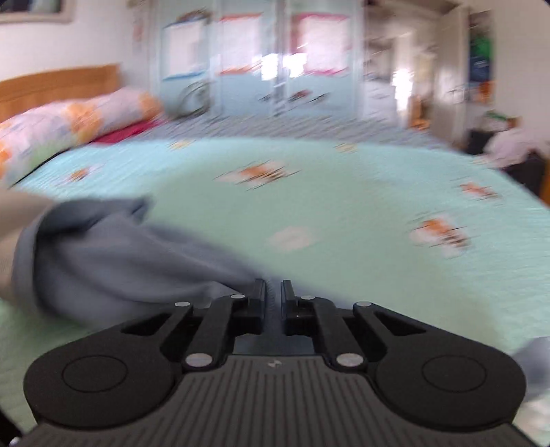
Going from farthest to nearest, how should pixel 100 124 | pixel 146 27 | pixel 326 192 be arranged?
pixel 146 27
pixel 100 124
pixel 326 192

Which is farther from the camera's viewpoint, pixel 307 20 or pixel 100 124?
pixel 307 20

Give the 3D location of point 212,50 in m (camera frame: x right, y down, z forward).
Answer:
(-0.623, -1.673, 1.992)

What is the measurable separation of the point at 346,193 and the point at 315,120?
1.027 metres

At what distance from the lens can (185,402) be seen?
41mm

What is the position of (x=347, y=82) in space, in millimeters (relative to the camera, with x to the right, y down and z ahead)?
(653, -1324, 2060)

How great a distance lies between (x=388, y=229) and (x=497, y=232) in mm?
237

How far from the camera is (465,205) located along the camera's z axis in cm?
43.1

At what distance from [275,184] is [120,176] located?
0.402 meters

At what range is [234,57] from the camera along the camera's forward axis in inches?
79.98

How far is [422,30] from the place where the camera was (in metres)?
2.067

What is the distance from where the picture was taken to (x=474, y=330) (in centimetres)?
18.1

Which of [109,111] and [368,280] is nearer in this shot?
[368,280]

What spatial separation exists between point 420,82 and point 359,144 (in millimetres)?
2630

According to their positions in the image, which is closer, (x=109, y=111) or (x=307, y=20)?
(x=109, y=111)

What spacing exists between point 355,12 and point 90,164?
7.983ft

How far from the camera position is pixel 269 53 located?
6.536 ft

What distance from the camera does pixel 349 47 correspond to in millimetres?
1881

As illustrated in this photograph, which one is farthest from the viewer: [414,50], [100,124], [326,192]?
[414,50]

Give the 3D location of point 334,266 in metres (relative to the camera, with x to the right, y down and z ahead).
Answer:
(0.064, 0.047, 0.278)

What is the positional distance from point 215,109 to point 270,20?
3.426 feet

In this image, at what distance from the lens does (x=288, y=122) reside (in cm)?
124.8

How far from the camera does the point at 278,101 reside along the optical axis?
2.225 m
